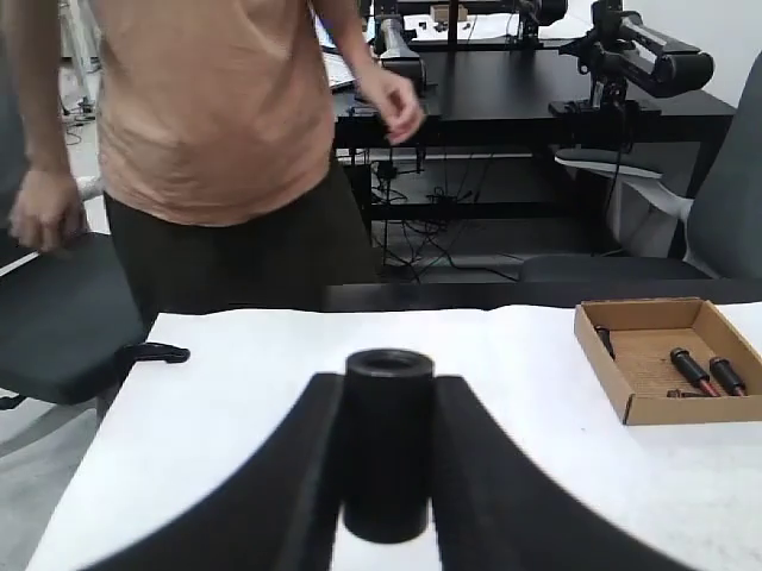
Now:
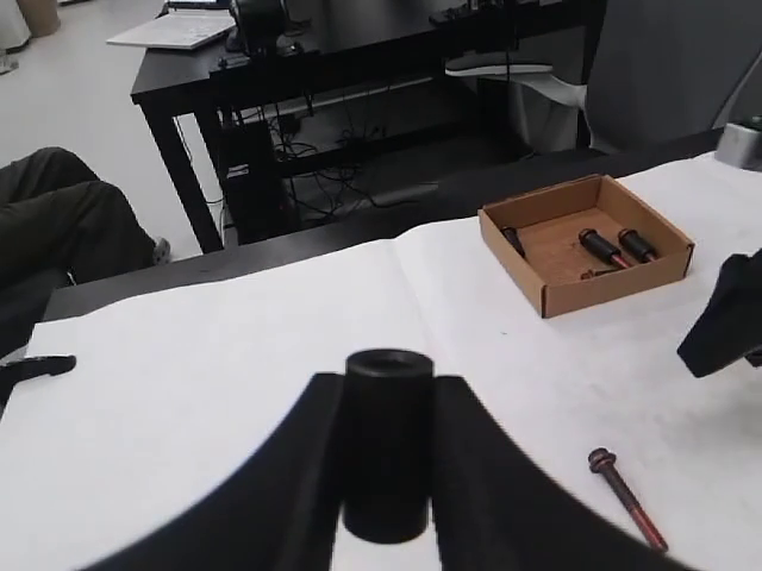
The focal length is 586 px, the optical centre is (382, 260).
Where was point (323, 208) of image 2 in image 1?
[403, 257]
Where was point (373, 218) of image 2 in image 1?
[468, 286]
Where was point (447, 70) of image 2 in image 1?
[556, 157]
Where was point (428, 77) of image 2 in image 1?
[528, 154]
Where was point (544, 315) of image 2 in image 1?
[625, 422]
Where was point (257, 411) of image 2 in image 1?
hidden
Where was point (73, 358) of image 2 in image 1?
[187, 351]
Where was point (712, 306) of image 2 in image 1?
out of view
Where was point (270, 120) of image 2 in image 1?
[372, 163]
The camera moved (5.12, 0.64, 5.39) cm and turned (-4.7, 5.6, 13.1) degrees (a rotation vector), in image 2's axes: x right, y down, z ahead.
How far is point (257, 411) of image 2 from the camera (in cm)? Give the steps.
Same point in image 1: hidden, so can't triangulate
Depth by eye ≈ 51.8 cm
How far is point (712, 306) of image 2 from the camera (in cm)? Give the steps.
Same point in image 1: out of view, so can't triangulate
Depth by eye ≈ 35.5 cm
